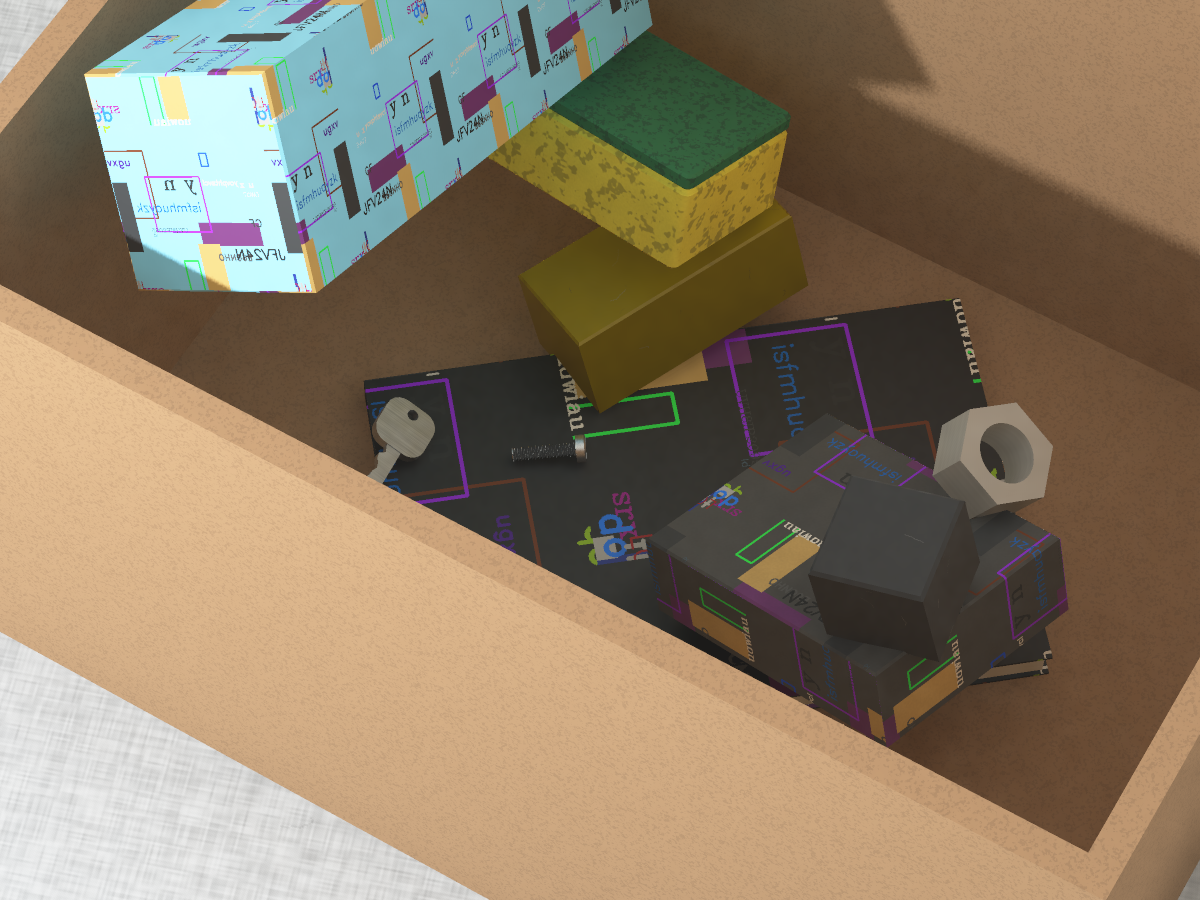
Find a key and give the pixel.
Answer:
[399,435]

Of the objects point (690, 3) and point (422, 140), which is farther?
point (690, 3)

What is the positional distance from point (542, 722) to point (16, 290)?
223mm

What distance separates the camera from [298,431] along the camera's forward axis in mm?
1364

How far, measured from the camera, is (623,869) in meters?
1.201

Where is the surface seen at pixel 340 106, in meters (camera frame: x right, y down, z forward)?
(-0.076, -0.100, 1.157)

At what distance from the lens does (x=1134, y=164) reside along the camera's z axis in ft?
4.247

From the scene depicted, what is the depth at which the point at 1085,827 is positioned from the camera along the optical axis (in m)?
1.293

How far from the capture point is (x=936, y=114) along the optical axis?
52.44 inches

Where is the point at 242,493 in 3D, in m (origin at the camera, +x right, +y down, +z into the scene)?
(-0.102, 0.012, 1.133)

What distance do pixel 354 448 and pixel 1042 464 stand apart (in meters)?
0.245

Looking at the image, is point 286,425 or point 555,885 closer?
point 555,885

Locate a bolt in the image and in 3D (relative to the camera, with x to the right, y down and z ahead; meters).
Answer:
[554,451], at (-0.015, 0.001, 1.342)

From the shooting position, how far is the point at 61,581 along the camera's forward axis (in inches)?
49.65

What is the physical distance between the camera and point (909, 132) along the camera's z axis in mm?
1349

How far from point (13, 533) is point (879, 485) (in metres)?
0.274

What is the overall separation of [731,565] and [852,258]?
177mm

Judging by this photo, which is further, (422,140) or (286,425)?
(286,425)

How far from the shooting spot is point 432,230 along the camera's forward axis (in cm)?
140.7
